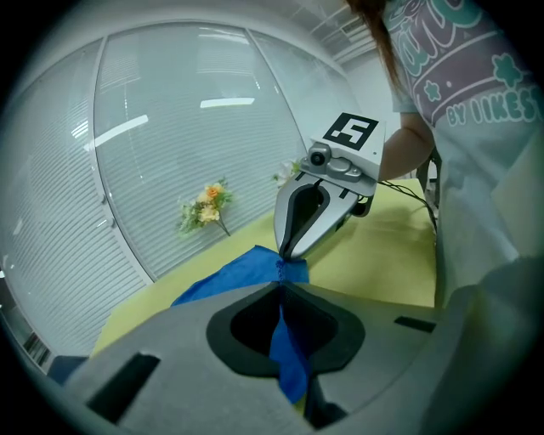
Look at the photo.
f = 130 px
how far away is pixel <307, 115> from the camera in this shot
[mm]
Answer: Looks like 835 mm.
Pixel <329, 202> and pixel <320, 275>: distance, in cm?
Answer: I'd say 12.1 cm.
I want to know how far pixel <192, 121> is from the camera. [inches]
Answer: The camera is 16.6 in from pixel <192, 121>.
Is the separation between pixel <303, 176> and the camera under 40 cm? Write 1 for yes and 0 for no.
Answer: 1
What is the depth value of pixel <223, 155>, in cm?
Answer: 52.3 cm from the camera.
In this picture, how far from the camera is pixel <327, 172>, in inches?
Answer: It's roughly 5.7 in from the lens.
